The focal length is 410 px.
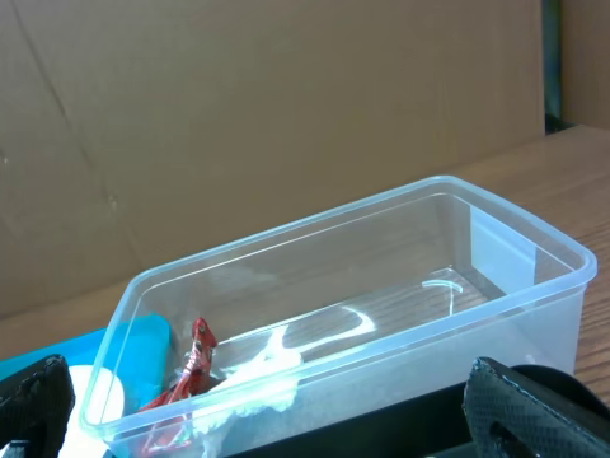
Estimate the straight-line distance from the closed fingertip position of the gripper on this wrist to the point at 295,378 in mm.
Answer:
153

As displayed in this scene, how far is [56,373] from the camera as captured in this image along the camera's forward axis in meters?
0.08

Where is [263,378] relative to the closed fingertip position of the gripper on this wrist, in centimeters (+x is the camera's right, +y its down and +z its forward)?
(-1.5, 5.3, 14.5)

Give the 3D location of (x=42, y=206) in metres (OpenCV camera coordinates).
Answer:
(-0.372, -0.032, 0.550)

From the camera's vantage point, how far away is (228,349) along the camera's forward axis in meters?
0.41

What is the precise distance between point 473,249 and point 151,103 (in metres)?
0.43

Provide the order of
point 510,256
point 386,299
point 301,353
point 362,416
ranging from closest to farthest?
point 362,416, point 510,256, point 301,353, point 386,299

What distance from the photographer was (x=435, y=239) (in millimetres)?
421

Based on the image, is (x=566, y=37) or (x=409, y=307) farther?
(x=566, y=37)

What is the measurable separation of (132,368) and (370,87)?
0.48 m

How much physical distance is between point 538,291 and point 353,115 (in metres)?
0.42

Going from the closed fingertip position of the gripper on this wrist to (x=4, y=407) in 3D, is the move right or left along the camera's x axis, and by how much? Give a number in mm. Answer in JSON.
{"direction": "left", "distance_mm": 43}

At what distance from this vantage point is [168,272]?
38.3 cm

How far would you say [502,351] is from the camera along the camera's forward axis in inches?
10.48

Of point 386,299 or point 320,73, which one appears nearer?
point 386,299

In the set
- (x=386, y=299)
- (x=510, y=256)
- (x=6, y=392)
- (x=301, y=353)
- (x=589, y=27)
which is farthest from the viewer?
(x=589, y=27)

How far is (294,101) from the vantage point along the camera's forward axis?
57.9 cm

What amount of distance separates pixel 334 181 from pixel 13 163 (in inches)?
17.90

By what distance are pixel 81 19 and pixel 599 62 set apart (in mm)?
702

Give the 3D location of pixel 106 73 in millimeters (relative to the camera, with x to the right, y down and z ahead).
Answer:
(-256, -201, 507)

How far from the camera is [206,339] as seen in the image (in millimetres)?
351

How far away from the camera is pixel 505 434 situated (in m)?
0.08

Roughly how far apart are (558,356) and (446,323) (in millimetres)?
96

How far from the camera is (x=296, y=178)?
0.62 m

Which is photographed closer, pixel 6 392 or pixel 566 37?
pixel 6 392

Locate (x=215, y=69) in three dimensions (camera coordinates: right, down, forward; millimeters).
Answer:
(-119, -212, 537)

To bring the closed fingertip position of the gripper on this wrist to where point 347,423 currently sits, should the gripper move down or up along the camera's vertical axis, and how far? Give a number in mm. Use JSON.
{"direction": "down", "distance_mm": 87}
